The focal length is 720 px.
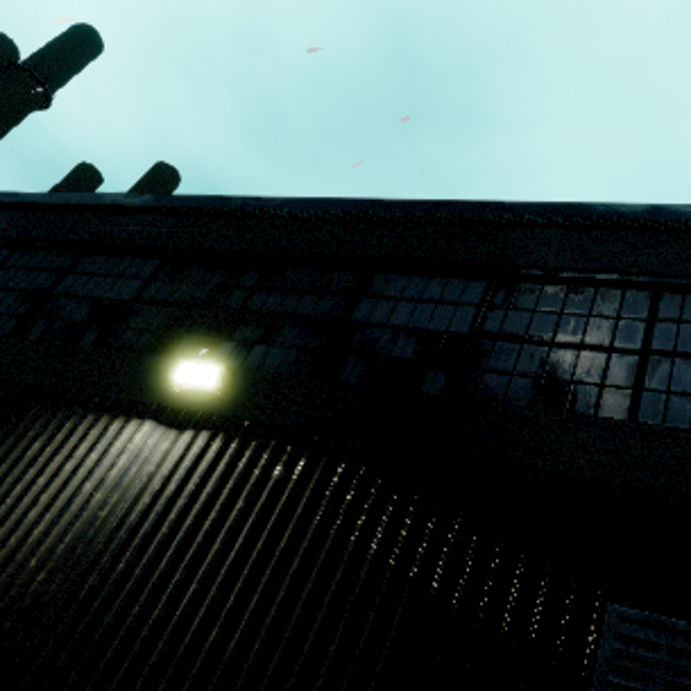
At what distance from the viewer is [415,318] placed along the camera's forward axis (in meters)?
6.48

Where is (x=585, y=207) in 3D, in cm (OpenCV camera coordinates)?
(217, -125, 630)

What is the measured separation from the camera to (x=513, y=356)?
5.81m

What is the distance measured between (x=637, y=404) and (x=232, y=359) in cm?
364

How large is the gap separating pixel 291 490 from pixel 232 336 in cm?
213

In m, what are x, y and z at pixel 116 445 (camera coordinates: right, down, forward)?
(-1.89, 0.82, 6.40)

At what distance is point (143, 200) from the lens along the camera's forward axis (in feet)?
29.2

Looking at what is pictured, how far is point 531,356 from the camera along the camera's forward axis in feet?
18.9

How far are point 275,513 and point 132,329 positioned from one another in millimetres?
3164

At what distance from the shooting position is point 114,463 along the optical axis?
6.27 meters

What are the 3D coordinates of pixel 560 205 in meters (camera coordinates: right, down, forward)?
(1.98, -1.29, 6.42)

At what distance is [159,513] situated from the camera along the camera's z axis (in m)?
5.75

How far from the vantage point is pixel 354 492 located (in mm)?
5272

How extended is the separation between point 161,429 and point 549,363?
3.27 m

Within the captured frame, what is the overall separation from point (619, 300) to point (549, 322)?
24.3 inches

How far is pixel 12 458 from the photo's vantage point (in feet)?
22.0

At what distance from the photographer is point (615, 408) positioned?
5.17 m
